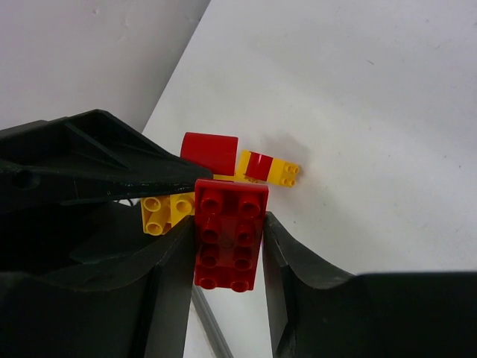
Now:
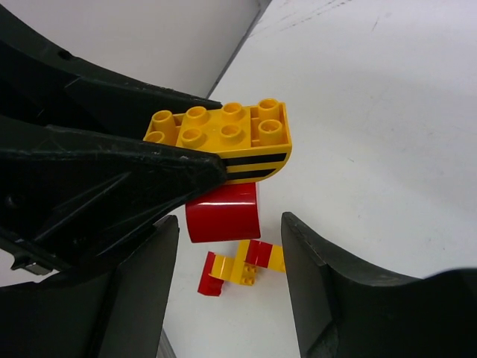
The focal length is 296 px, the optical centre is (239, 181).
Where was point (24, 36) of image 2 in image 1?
moved
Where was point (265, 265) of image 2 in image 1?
[265, 179]
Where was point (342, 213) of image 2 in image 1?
[352, 125]
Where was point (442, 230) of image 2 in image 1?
[463, 145]
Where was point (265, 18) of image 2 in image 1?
out of view
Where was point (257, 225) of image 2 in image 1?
moved
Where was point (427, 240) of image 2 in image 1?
[443, 156]
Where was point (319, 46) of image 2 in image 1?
out of view
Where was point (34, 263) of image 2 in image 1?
moved
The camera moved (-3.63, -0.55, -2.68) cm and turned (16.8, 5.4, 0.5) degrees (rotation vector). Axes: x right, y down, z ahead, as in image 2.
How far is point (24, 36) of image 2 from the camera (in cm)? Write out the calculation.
Match in image 1: it moved, so can't triangulate
Depth ≈ 12.9 cm
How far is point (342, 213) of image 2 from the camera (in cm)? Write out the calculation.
Match in image 1: (352, 125)
Lens distortion: small
With the camera's turn undone = (352, 125) rotated by (-16.8, -5.4, -0.5) degrees = (320, 212)
Shift in x = 320 - 342 = -22 px
Pixels from centre = 320 - 239 = 81 px
Depth = (focal length × move right - pixels from centre × move ahead) / shift = (296 × (-3.63) - 81 × (-2.68)) / (-22) = (-1074.48 - (-217.08)) / (-22) = -857.4 / (-22) = 39.0 cm
